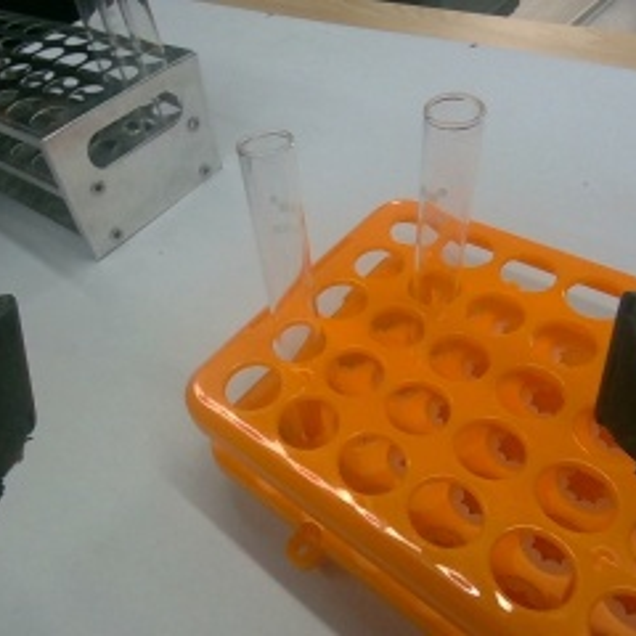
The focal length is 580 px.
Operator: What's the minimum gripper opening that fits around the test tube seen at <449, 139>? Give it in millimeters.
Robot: 14 millimeters
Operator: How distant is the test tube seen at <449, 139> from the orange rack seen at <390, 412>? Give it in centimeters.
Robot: 7.6 centimeters
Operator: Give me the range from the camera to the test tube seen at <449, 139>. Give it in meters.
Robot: 0.143 meters
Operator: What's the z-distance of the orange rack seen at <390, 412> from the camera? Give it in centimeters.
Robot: 16.6 centimeters
